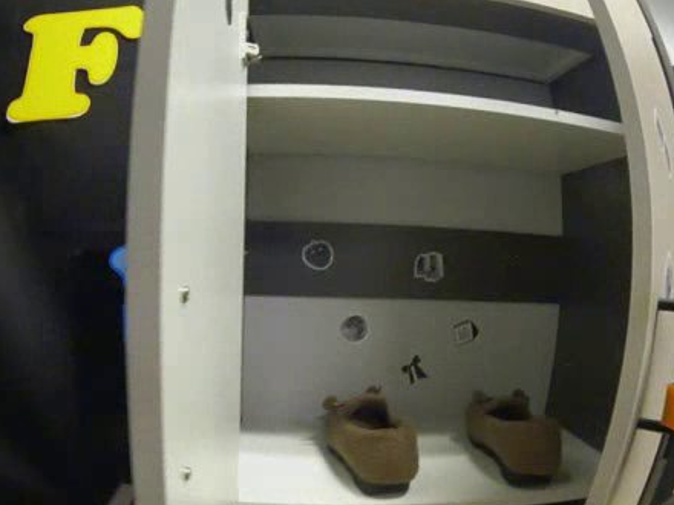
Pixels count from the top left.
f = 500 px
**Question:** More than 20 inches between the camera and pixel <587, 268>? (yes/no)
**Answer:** yes

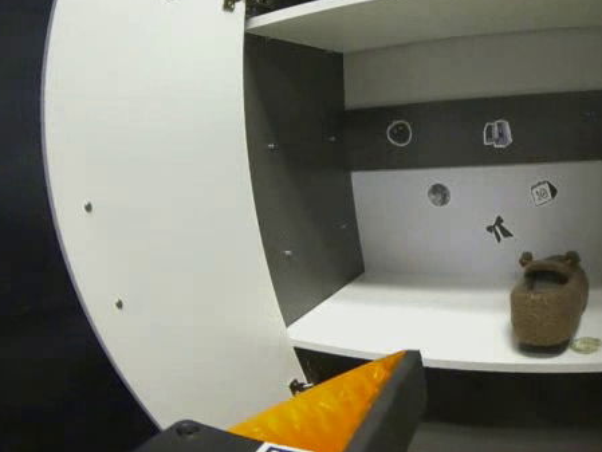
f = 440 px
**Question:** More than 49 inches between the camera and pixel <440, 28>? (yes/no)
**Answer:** no

